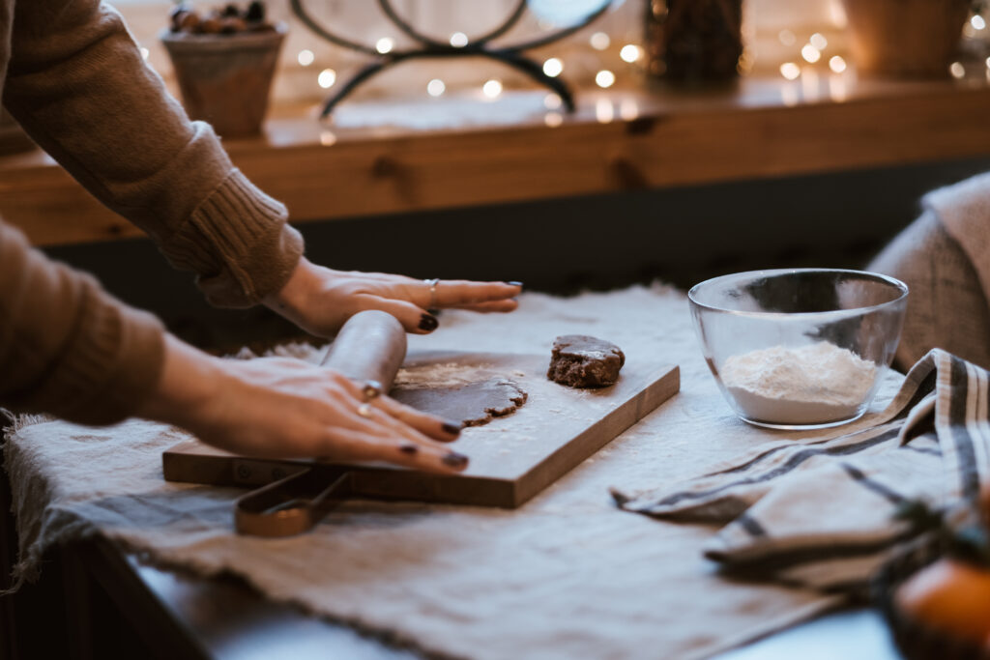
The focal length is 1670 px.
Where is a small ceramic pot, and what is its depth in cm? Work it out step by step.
Pixel: (225, 76)
Opposite edges: (162, 32), (267, 106)
Size in pixels = sqrt((267 - 162)**2 + (106 - 32)**2) = 128 px
True size ~ 14.0 cm
Distance from the camera = focal length * true size / size in pixels = 1670 * 14.0 / 128 = 182.7 cm
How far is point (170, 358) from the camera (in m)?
0.948
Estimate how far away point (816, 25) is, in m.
2.554
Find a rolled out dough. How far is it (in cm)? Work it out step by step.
Pixel: (458, 390)
Opposite edges: (395, 383), (525, 399)
Size in pixels = sqrt((525 - 395)**2 + (399 - 383)**2) = 131 px
True size ~ 9.1 cm
Distance from the camera = focal length * true size / size in pixels = 1670 * 9.1 / 131 = 116.0 cm
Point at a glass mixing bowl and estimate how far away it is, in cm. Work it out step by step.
Pixel: (799, 341)
Opposite edges: (702, 343), (898, 339)
Size in pixels = sqrt((898 - 702)**2 + (343 - 339)**2) = 196 px
True size ~ 13.1 cm
Distance from the camera = focal length * true size / size in pixels = 1670 * 13.1 / 196 = 111.6 cm
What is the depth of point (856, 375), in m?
1.101
